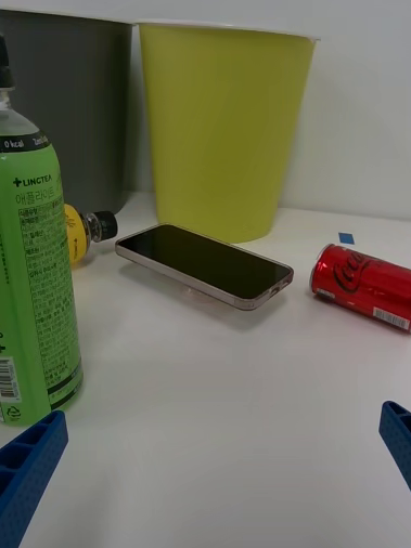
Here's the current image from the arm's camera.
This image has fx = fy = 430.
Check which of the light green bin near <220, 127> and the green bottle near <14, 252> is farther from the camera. I'd go with the light green bin.
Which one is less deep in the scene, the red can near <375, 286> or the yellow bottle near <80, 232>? Going with the red can.
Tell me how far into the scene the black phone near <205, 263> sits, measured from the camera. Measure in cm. It's 39.1 cm away.
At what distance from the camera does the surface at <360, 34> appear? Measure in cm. Roughly 55.2 cm.
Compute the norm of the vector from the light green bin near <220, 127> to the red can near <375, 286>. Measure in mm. roughly 231 mm
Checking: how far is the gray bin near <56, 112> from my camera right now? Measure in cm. Its depth is about 47.9 cm.
